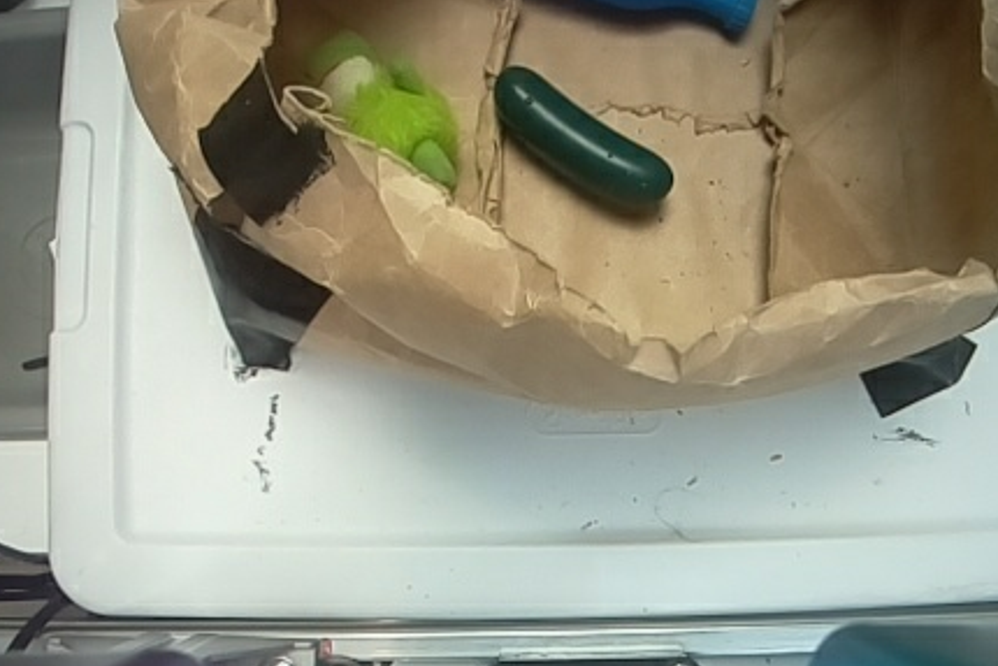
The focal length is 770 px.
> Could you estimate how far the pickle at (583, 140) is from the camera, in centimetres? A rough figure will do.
About 28 cm from the camera.
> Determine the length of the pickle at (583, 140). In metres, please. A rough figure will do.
It's about 0.07 m long.
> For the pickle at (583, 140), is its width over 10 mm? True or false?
true
